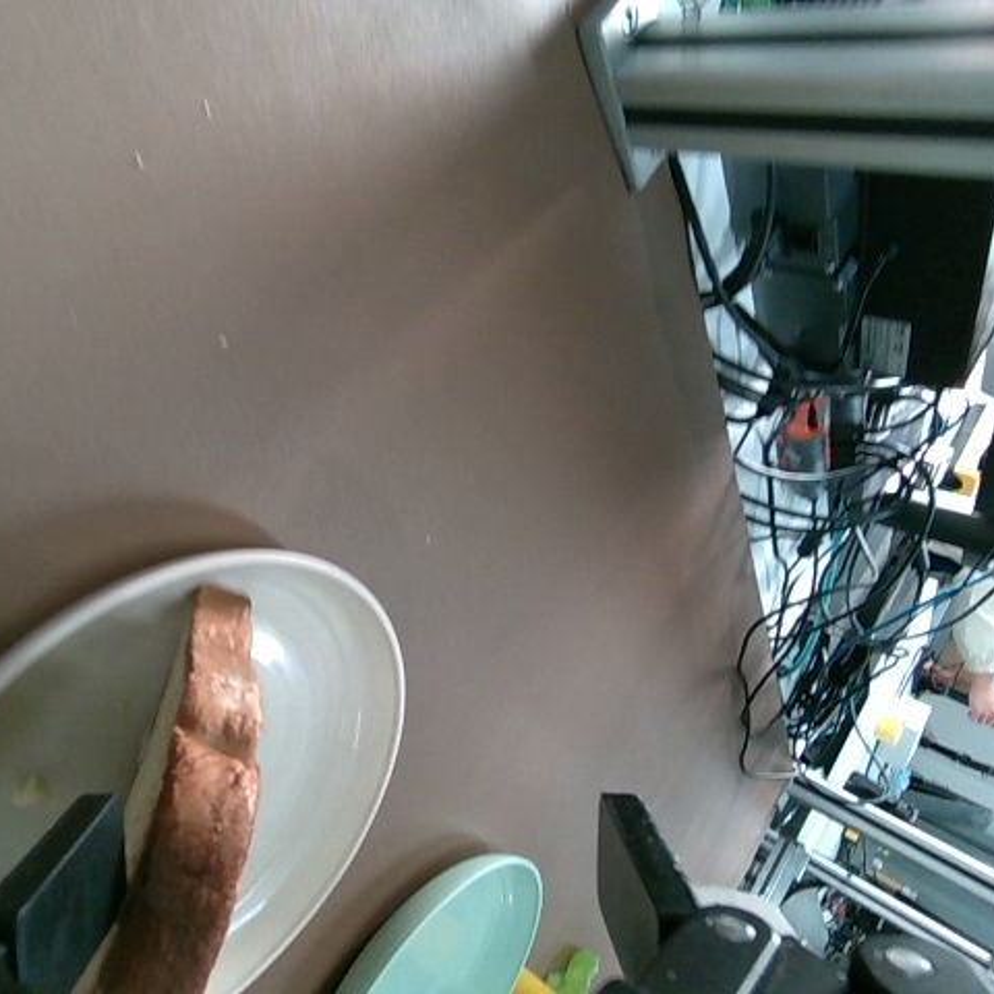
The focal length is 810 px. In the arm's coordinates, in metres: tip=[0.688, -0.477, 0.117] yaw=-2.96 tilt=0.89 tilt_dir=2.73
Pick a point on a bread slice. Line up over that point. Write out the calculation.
Bread slice: at (193, 796)
Where the gripper would land: (223, 689)
Offset right in the picture ≈ -0.023 m
Offset up in the picture ≈ 0.002 m
Picture right, in the arm's axes = (cos(yaw), sin(yaw)) = (cos(-2.96), sin(-2.96)) = (-0.984, -0.181)
Picture up, in the arm's axes = (-sin(yaw), cos(yaw)) = (0.181, -0.984)
Move = offset right × picture right + offset up × picture up = -0.023 × (-0.984, -0.181) + 0.002 × (0.181, -0.984) = (0.023, 0.002) m
Goal = tip + move = (0.688, -0.477) + (0.023, 0.002) = (0.711, -0.475) m
Length of the move = √(0.023² + 0.002²) = 0.023 m
Already lined up (within 0.02 m)? 0.023 ≥ 0.02, so no
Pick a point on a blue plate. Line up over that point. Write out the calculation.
Blue plate: at (460, 937)
Where the gripper would land: (223, 689)
Offset right in the picture ≈ 0.156 m
Offset up in the picture ≈ -0.358 m
Picture right, in the arm's axes = (cos(yaw), sin(yaw)) = (cos(-2.96), sin(-2.96)) = (-0.984, -0.181)
Picture up, in the arm's axes = (-sin(yaw), cos(yaw)) = (0.181, -0.984)
Move = offset right × picture right + offset up × picture up = 0.156 × (-0.984, -0.181) + (-0.358) × (0.181, -0.984) = (-0.218, 0.324) m
Goal = tip + move = (0.688, -0.477) + (-0.218, 0.324) = (0.470, -0.153) m
Length of the move = √((-0.218)² + 0.324²) = 0.391 m
Already lined up (within 0.02 m)? 0.391 ≥ 0.02, so no
